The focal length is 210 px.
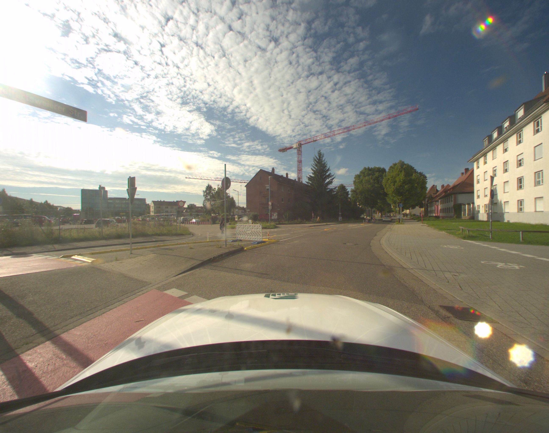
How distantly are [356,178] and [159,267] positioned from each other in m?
74.9

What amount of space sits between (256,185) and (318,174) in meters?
16.0

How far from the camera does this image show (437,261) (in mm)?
6808

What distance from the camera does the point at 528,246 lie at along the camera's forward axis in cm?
952

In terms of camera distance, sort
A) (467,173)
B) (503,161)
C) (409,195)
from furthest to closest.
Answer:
(467,173), (409,195), (503,161)

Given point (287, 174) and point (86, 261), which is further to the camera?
point (287, 174)

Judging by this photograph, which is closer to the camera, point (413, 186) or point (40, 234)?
point (40, 234)

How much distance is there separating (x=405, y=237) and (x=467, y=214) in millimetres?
45882

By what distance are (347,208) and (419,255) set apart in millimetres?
65464

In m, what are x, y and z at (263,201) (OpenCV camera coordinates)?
(-3.69, -3.29, 50.34)

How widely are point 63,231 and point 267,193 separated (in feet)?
124

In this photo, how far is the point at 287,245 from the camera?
10.9 meters

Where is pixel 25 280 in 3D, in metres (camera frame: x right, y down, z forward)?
(-6.16, 1.56, 5.00)

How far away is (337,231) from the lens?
68.1 feet

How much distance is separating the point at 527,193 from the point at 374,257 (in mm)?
29501

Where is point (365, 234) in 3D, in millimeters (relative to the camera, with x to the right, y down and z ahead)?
(7292, 1603, 17161)

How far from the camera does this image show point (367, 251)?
29.2ft

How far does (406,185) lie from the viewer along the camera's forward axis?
112 feet

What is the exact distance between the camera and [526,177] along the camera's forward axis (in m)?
23.3

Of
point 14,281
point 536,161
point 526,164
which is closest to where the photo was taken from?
point 14,281

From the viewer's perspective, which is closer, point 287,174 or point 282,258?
point 282,258

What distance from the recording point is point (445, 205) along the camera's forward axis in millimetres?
66524

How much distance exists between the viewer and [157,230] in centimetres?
1697
